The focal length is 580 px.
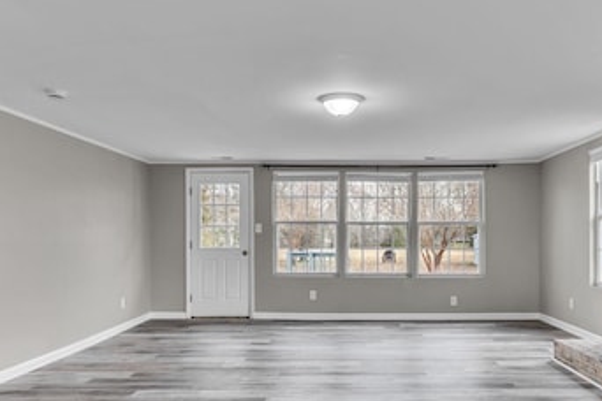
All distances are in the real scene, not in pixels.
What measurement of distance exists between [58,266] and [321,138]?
3.04 metres

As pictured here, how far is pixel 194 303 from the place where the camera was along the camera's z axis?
862cm

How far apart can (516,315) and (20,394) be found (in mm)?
6445

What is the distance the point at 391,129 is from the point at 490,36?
2710 mm

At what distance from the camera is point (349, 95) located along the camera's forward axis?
4.52m

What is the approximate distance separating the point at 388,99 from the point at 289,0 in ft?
6.72

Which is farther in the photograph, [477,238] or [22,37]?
[477,238]

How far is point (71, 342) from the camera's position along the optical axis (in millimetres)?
6257

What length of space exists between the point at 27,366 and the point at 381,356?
10.9ft

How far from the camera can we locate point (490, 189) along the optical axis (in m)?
8.37

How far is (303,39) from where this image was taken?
3.35 metres

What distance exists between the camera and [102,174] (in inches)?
283

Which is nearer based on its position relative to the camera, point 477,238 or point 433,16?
point 433,16

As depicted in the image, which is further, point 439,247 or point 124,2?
point 439,247

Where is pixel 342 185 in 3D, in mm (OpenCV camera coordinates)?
(625, -205, 8593)

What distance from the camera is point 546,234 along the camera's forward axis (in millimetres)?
7965

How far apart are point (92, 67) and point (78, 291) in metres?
3.26

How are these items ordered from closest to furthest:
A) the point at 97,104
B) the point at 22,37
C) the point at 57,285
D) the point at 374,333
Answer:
the point at 22,37
the point at 97,104
the point at 57,285
the point at 374,333

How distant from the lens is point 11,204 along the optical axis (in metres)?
5.28

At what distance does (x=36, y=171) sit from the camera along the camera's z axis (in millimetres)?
5707

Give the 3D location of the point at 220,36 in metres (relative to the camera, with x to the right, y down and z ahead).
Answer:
(-0.43, -0.90, 3.33)

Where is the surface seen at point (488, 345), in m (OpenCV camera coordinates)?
(2.08, 1.61, 6.24)

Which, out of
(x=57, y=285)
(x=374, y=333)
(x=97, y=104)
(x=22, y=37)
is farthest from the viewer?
(x=374, y=333)
